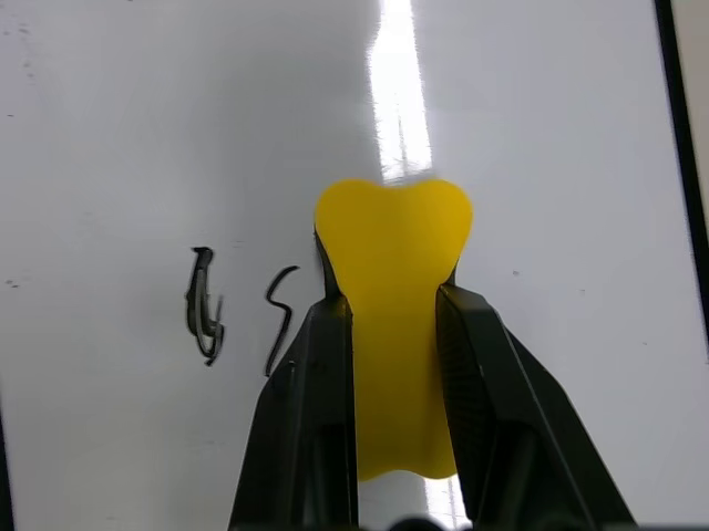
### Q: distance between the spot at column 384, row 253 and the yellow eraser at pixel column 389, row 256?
1 mm.

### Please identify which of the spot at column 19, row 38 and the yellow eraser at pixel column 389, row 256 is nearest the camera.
The yellow eraser at pixel column 389, row 256.

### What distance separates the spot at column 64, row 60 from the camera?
119 mm.

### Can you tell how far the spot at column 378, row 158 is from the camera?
120 mm.

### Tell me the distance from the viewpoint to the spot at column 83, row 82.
120 mm.

